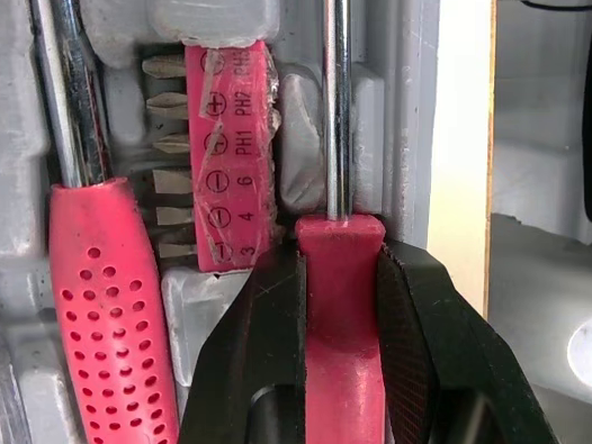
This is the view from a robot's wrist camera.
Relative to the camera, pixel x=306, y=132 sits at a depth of 0.095 m.
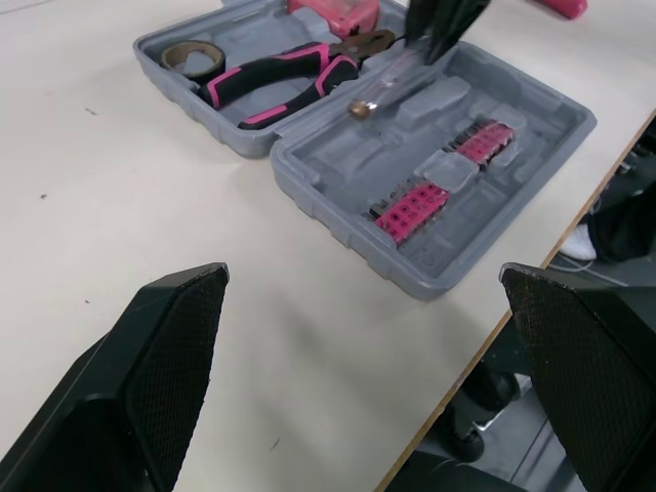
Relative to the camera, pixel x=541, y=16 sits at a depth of 0.380 m.
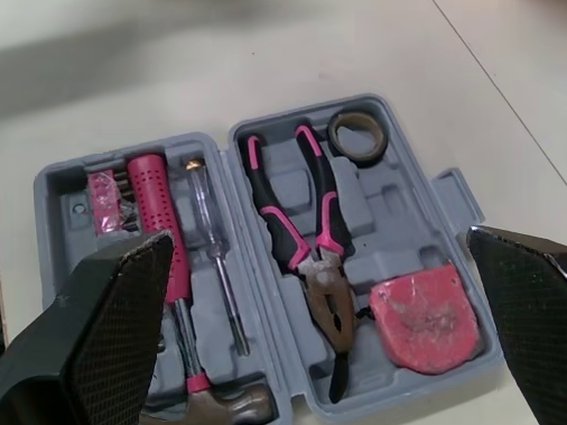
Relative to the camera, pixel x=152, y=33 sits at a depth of 0.366 m.
